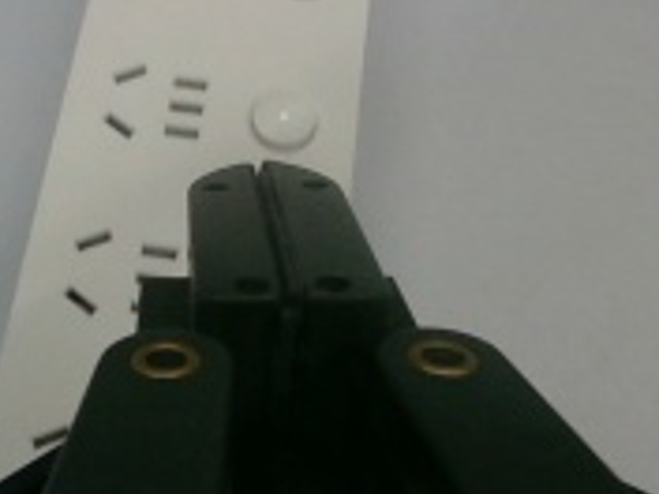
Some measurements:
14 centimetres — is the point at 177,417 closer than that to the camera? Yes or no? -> Yes
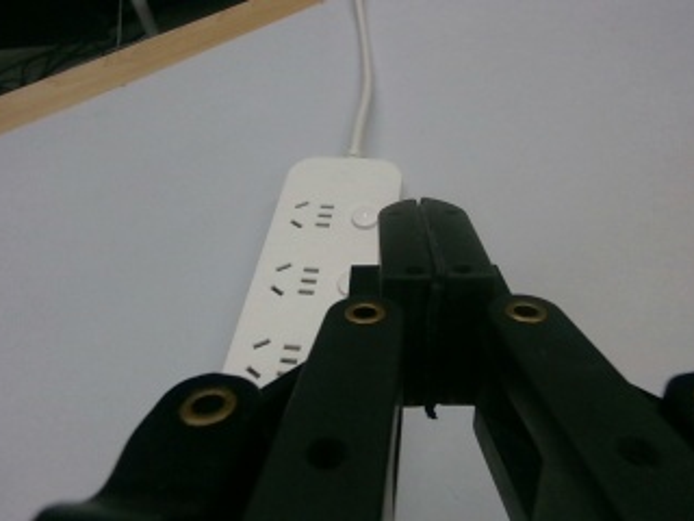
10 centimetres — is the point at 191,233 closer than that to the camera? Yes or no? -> No
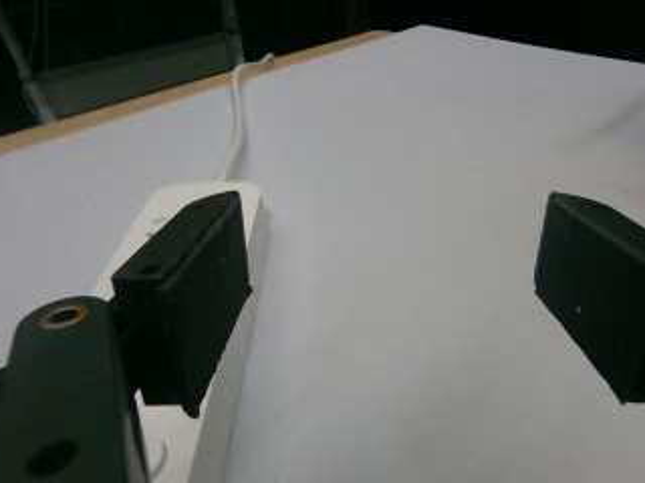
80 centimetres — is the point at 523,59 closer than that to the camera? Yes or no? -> Yes
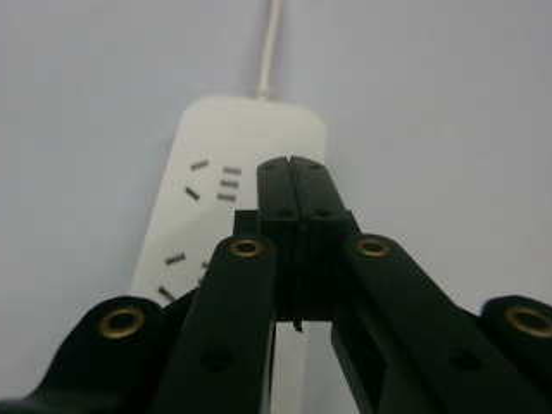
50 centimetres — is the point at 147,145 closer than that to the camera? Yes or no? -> Yes
